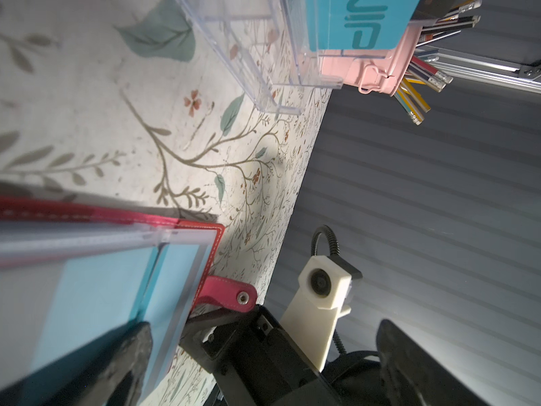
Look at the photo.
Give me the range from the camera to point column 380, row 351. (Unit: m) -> 0.093
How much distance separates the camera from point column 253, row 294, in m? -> 0.179
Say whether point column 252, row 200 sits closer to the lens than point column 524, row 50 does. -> yes
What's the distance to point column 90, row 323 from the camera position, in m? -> 0.072
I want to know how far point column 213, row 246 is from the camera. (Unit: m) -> 0.156
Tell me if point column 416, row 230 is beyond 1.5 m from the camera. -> no
